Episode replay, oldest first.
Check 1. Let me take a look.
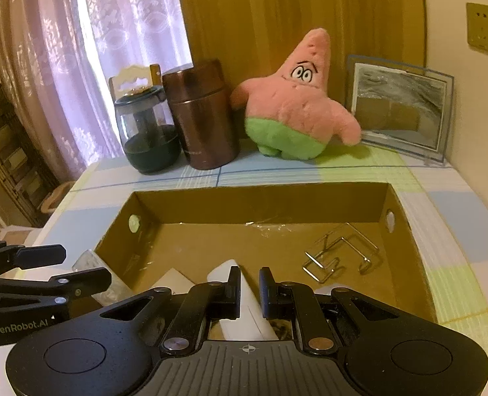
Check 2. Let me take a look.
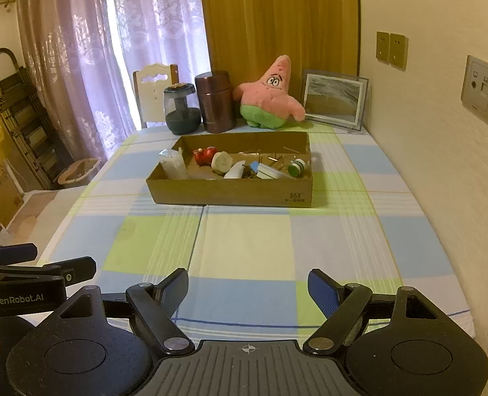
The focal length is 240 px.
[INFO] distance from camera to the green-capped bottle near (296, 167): 52.3 cm
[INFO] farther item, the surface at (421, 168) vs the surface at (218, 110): the surface at (218, 110)
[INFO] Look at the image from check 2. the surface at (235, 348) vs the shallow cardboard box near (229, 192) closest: the surface at (235, 348)
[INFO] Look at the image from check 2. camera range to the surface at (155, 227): 46.7 cm
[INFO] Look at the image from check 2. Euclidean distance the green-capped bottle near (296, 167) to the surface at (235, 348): 49.5 cm
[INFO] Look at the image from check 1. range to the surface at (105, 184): 47.4 cm
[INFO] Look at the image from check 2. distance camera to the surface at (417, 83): 38.5 cm
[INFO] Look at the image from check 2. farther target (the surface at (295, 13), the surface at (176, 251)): the surface at (295, 13)
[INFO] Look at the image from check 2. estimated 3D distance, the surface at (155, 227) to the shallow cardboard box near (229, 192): 16.3 cm
